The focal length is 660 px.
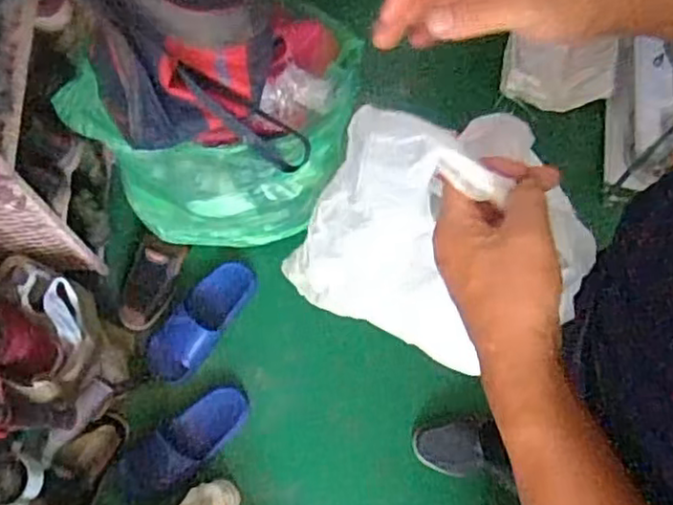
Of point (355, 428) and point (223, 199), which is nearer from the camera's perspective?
point (223, 199)

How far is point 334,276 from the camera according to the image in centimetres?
55.8

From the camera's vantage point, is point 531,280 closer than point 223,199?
Yes

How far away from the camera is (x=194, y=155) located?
119.1 cm

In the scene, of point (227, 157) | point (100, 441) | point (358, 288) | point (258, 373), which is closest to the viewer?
point (358, 288)

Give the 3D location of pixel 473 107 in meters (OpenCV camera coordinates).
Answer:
(0.258, -0.272, 1.237)

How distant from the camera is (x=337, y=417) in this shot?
5.054ft

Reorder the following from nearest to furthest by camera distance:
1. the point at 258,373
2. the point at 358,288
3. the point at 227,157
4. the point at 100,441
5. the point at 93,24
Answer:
the point at 358,288 → the point at 93,24 → the point at 227,157 → the point at 100,441 → the point at 258,373

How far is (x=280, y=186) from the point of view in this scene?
4.054 feet

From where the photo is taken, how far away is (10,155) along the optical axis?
42.70 inches

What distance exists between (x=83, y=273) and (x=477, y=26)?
1167mm

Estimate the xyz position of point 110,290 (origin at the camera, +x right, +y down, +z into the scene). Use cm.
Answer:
(-47.6, 8.0, 143.2)

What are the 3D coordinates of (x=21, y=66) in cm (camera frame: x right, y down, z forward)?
(-49.1, -29.1, 106.9)

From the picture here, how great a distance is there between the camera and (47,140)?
3.909 ft

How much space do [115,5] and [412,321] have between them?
30.70 inches

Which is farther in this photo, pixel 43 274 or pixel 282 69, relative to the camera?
pixel 43 274

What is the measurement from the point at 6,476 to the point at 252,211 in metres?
0.629

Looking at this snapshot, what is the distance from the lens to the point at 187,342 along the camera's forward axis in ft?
4.865

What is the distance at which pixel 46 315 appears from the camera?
1336 millimetres

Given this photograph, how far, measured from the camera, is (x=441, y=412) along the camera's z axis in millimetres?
1565

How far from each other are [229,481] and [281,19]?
3.097 ft

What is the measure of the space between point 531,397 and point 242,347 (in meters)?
1.212

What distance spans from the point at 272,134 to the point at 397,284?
28.13 inches
